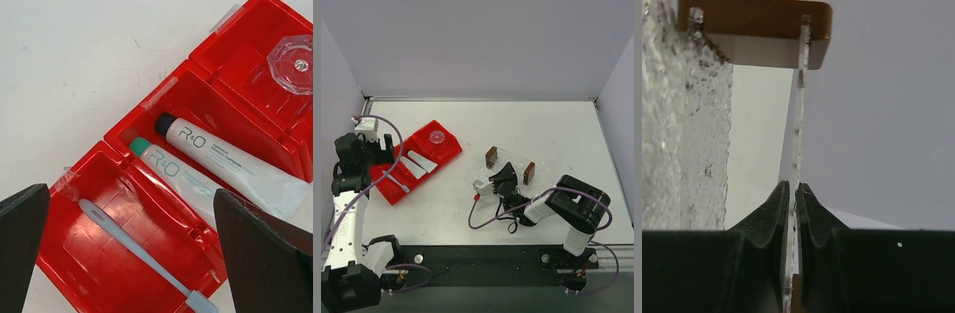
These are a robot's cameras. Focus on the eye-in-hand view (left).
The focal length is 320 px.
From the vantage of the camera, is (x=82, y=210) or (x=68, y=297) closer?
(x=68, y=297)

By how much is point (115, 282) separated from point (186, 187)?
0.127m

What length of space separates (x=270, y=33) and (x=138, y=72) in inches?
6.36

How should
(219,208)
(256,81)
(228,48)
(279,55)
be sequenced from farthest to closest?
(228,48), (256,81), (279,55), (219,208)

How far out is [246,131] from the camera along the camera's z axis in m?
0.320

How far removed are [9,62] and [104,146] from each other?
21.5 centimetres

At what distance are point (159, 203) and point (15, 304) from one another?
0.180m

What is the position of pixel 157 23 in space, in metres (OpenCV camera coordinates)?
(0.001, -0.178, 0.421)

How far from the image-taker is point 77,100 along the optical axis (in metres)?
0.392

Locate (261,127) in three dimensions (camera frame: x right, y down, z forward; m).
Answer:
(0.099, -0.027, 0.301)

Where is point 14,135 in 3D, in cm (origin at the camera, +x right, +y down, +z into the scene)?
(-17.6, -2.6, 37.9)

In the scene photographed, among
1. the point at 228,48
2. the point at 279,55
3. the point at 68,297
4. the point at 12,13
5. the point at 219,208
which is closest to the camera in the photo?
the point at 219,208

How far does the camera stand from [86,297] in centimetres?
27.7

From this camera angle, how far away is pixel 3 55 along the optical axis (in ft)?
1.336

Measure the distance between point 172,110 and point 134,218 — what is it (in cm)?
12.8

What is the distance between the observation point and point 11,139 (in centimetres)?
37.8

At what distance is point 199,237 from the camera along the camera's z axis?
273 mm

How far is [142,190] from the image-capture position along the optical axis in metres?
0.288

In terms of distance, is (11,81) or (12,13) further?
(12,13)

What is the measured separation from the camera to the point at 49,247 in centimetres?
30.7

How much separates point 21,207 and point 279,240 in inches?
3.50

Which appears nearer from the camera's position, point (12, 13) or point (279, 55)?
point (279, 55)

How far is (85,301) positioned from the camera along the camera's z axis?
268mm
